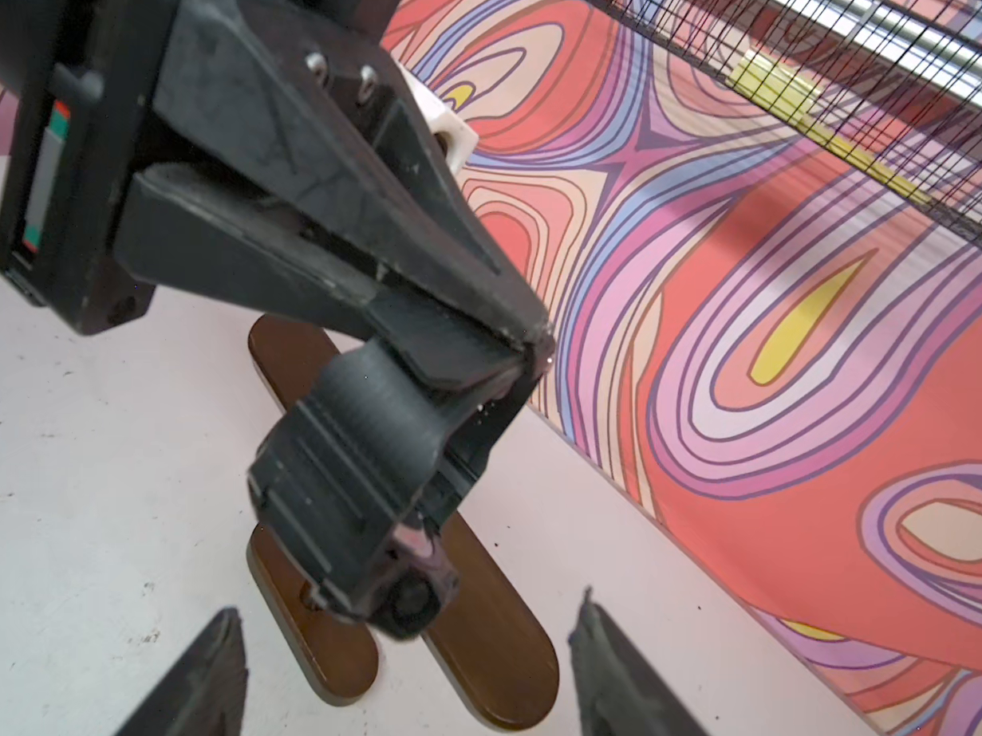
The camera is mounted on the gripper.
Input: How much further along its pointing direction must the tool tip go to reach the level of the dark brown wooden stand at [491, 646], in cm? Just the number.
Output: 9.7
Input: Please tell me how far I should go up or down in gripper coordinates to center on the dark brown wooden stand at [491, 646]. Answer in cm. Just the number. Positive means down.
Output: 14.4
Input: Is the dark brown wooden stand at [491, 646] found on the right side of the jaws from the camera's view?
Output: yes
